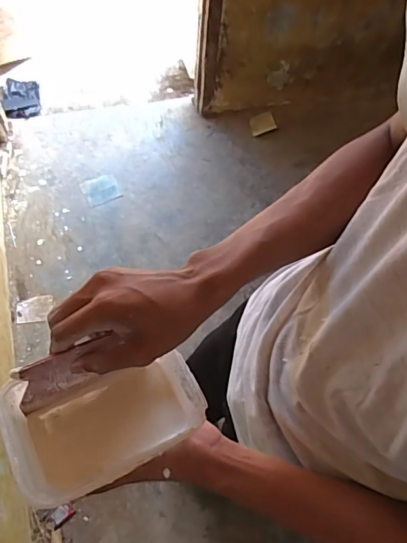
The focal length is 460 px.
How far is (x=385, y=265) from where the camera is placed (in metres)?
0.320

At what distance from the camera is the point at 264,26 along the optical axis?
169.9 centimetres

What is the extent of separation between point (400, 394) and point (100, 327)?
22.9cm

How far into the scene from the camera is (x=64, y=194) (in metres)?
1.762

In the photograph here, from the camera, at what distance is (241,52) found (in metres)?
1.757

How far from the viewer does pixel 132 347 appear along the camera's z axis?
36.2cm

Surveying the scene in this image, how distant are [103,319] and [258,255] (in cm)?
14.6

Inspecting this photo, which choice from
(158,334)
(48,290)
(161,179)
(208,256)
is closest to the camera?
(158,334)

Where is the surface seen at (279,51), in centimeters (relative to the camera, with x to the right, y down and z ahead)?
(27.6, -78.1, 179.2)

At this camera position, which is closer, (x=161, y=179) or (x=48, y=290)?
(x=48, y=290)

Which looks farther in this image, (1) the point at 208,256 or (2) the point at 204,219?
(2) the point at 204,219

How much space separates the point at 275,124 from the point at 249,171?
26.6 centimetres

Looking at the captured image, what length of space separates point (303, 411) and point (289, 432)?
1.65 inches

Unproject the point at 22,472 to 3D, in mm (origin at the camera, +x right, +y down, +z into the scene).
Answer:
(-154, 171, 368)

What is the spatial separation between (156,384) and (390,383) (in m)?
0.234

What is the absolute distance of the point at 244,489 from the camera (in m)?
0.412

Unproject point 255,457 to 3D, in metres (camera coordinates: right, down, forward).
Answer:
(0.051, 0.184, 0.432)

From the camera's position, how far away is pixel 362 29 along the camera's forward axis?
5.882 feet

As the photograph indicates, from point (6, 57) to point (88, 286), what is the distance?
6.648 feet

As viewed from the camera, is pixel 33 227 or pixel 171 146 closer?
pixel 33 227

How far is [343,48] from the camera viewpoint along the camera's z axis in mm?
1832

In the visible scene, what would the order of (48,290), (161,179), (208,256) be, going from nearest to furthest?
(208,256), (48,290), (161,179)

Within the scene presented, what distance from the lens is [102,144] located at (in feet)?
6.152
